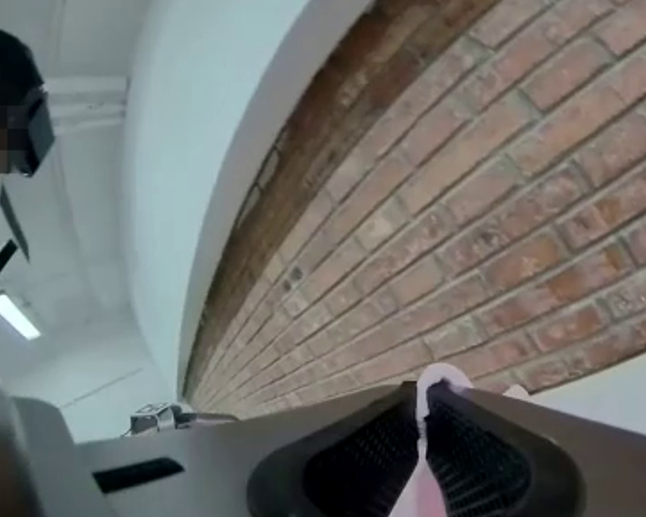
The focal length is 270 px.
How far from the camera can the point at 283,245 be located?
0.70 meters

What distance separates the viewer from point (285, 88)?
0.44 m

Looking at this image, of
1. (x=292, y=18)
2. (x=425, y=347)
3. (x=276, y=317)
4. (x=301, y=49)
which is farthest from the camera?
(x=276, y=317)

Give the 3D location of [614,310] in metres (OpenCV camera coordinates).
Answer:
(0.359, 0.072, 0.208)

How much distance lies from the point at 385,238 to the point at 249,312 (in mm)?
663

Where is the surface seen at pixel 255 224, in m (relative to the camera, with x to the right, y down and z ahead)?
(-0.189, -0.092, 0.781)

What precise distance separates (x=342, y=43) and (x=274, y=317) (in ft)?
2.35

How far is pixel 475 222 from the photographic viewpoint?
0.34 meters

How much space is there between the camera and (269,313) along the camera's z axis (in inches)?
33.96

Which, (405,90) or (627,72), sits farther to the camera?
(405,90)

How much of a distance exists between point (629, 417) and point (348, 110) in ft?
1.98

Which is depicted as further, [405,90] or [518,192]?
[405,90]

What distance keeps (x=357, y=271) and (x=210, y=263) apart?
1.889 ft

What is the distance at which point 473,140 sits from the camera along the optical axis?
12.12 inches

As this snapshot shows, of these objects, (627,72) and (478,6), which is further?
(478,6)

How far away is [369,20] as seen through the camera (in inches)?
14.89

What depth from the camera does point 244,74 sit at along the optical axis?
1.437 feet

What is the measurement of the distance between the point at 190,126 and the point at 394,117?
52.7 centimetres

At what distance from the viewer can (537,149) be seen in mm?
247

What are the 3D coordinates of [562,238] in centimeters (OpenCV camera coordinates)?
(29.2, -2.5, 24.7)

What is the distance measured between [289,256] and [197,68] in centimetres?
50.3

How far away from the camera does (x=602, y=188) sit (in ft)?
0.65

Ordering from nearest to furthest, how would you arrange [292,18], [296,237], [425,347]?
[292,18], [425,347], [296,237]
